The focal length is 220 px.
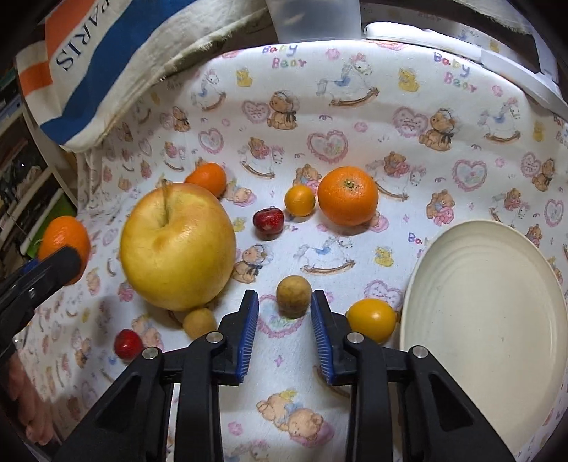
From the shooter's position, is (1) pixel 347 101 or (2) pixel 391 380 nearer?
(2) pixel 391 380

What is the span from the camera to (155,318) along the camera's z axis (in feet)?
0.500

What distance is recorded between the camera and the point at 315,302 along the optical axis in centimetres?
10.9

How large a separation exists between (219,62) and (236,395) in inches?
10.41

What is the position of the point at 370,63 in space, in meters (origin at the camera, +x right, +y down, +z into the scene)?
(0.061, -0.124, 0.107)

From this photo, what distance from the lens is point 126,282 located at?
0.181 metres

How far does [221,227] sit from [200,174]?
0.354ft

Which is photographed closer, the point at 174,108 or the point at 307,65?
the point at 307,65

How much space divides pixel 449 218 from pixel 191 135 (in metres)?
0.290

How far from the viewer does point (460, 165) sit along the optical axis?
13.0 cm

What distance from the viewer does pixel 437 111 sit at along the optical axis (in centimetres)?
11.1

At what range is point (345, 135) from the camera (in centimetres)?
16.1

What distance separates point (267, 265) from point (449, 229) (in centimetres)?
14.6

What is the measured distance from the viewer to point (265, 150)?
205 millimetres

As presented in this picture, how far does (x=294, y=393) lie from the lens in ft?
0.354

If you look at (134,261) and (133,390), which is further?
(134,261)

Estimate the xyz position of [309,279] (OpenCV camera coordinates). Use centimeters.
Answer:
(1.8, 2.9, 15.7)

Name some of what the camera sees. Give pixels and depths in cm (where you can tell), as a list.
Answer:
- cream plate [486, 306]
- apple [178, 245]: 10.9 cm
- small brown longan [293, 297]: 13.2 cm
- yellow tomato [371, 320]: 10.8 cm
- kumquat [300, 200]: 18.1 cm
